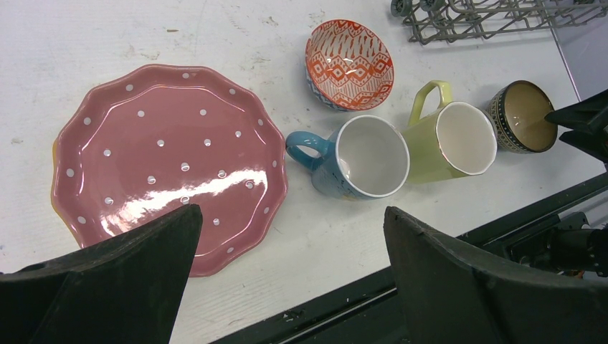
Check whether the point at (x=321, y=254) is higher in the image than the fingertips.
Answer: No.
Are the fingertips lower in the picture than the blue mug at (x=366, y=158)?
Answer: Yes.
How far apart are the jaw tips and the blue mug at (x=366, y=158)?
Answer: I'd put it at 8.9in.
